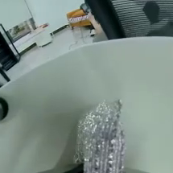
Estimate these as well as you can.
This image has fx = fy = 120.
Kindly provide the distance between the surface at x=104, y=96 and the surface at x=121, y=74. Measure in cm. Digits only. Answer: 2.9
Say the depth of the surface at x=39, y=58. Measure in cm. Digits only. Answer: 275.1
The surface at x=10, y=12 or the surface at x=32, y=94: which one is farther away from the camera? Answer: surface at x=10, y=12
What's the straight distance from the surface at x=10, y=12 over to the surface at x=105, y=66 (cm)? Digits only. Answer: 408.0
What's the camera's distance to the surface at x=105, y=66 (cm)? Digits only. Answer: 11.1
I want to know how far the surface at x=50, y=77 is from the camera. Measure in cm. Digits only. Answer: 11.2
Tell me how far into the scene the surface at x=121, y=74 sits, measured from the camera. Measure in cm. Digits only. Answer: 10.8
